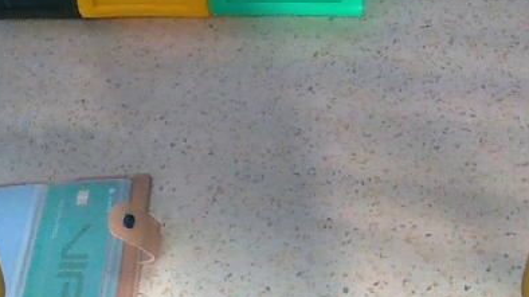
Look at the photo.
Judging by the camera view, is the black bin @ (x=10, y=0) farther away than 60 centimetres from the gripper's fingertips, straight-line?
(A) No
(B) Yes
(A) No
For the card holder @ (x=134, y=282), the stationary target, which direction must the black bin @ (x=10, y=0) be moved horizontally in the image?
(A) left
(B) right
(B) right
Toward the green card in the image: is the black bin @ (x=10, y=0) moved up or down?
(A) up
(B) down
(B) down
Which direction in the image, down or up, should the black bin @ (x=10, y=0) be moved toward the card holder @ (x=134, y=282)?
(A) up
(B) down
(B) down
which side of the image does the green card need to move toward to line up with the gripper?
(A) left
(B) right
(B) right
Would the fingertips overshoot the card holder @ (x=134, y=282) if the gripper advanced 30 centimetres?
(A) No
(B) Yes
(B) Yes
